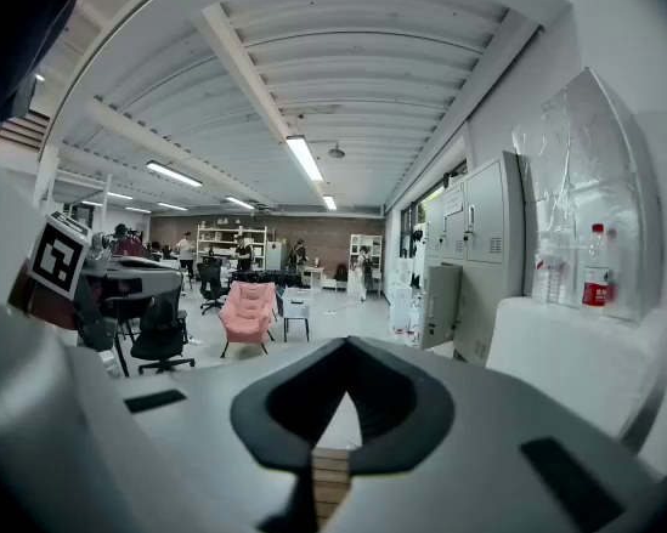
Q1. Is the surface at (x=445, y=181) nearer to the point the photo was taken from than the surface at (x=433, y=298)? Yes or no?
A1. no

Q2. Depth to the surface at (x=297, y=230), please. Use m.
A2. 5.15

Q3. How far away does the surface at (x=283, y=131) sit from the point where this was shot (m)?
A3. 1.75

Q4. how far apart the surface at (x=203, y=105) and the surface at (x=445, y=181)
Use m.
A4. 3.17

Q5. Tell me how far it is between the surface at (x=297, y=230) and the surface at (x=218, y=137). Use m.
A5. 3.32

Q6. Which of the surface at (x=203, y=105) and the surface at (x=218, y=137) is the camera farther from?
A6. surface at (x=218, y=137)

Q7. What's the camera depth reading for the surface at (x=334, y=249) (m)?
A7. 5.17

